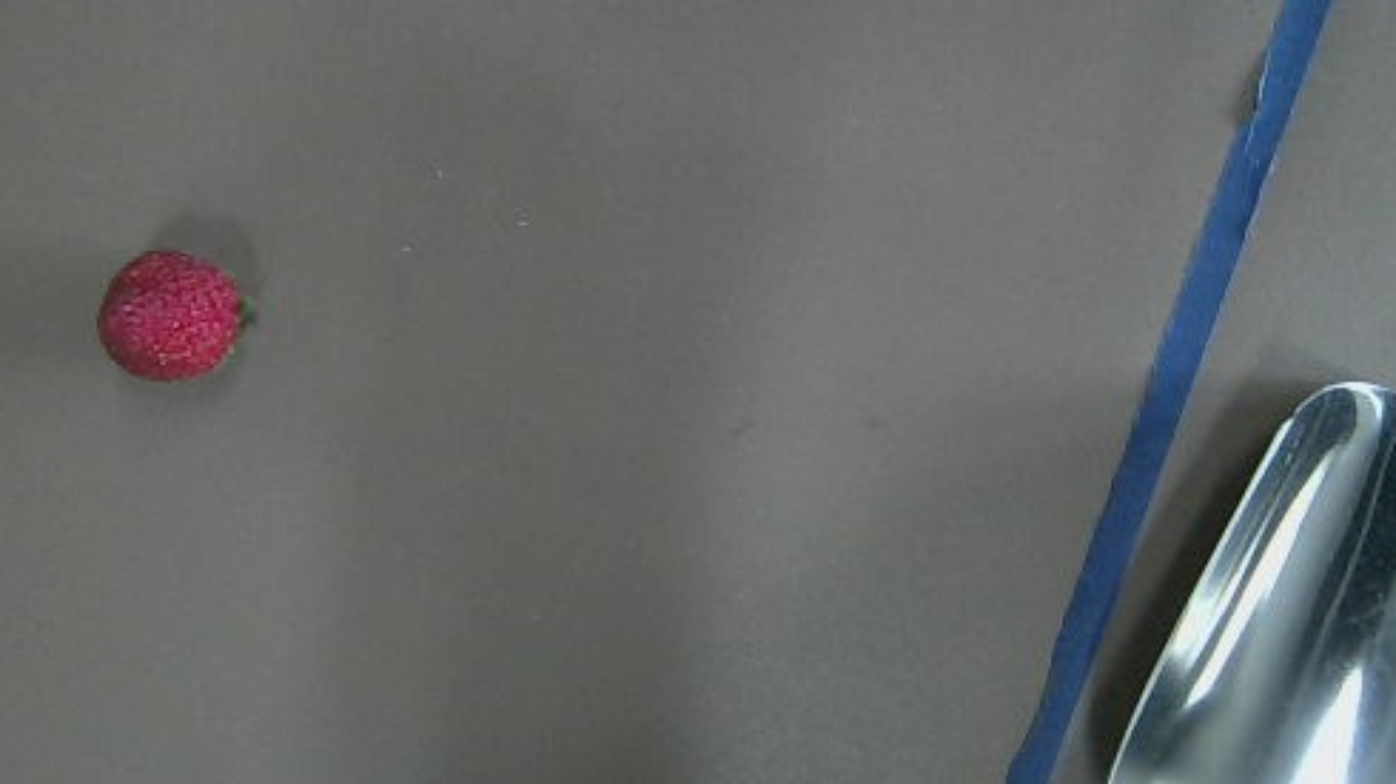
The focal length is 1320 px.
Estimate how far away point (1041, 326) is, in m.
0.31
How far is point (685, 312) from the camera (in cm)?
31.5
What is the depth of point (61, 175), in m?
0.33
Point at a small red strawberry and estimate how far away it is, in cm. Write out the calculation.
Location: (175, 312)
Edges: (109, 287), (228, 347)
Apparent size = sqrt((228 - 109)**2 + (347 - 287)**2) = 133 px
True size ~ 3.0 cm
Distance from the camera = focal length * true size / apparent size = 1320 * 3.0 / 133 = 29.8 cm
